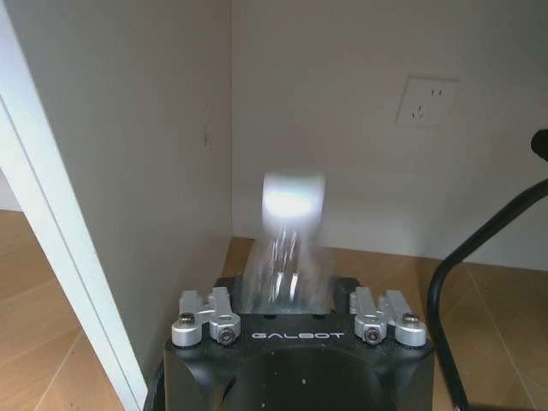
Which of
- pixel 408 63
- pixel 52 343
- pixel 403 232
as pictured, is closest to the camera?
pixel 408 63

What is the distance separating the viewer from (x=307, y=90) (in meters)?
0.568

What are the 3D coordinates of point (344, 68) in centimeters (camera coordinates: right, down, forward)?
(12.3, -22.9, 54.3)

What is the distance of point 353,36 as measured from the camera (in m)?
0.513

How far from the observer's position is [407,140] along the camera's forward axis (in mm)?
612

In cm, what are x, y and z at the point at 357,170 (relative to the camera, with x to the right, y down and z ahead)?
(17.4, -7.4, 65.9)

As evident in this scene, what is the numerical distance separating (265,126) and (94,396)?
0.528 metres

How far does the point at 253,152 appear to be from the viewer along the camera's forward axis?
0.651 m

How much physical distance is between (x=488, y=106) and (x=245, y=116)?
417mm

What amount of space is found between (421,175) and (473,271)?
30.5 centimetres

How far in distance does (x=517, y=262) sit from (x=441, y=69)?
53.1cm

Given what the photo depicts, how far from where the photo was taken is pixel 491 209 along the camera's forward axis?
682 millimetres

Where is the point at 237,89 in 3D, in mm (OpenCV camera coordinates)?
(-55, -206, 579)

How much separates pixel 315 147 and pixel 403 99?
0.171m

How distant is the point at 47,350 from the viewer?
0.579m

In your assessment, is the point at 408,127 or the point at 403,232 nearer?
the point at 408,127

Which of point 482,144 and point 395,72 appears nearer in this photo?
point 395,72

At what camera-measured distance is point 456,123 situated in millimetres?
584

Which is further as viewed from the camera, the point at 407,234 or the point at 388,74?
the point at 407,234

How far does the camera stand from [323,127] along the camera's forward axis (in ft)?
1.989

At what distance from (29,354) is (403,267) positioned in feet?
2.479

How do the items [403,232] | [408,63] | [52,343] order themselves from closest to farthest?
1. [408,63]
2. [52,343]
3. [403,232]

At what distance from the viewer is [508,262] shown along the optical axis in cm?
78.7
